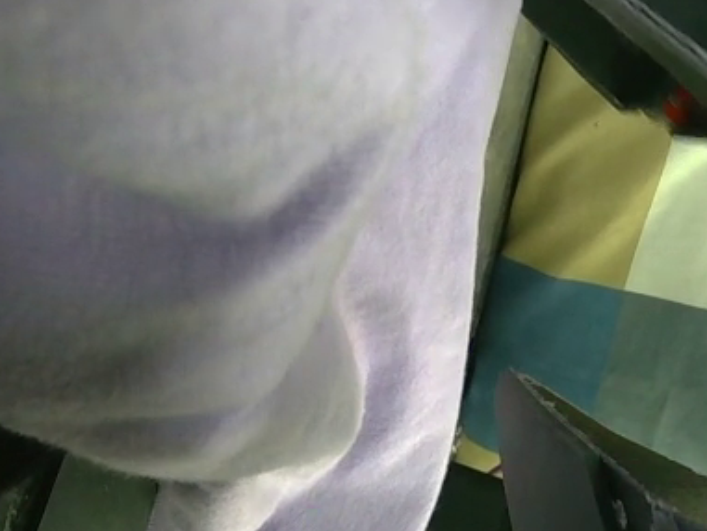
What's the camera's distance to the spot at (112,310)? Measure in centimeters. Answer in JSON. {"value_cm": 8.3}
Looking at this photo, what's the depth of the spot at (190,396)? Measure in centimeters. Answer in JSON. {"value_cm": 9.2}
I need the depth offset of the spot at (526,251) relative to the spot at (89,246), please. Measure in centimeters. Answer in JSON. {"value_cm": 50.6}
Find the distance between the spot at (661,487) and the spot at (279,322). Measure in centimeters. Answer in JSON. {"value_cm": 5.3}
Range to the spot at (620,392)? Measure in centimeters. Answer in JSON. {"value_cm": 56.4}
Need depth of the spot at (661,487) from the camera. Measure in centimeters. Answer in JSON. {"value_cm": 8.7}
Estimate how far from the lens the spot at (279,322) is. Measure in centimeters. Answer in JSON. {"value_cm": 10.1}
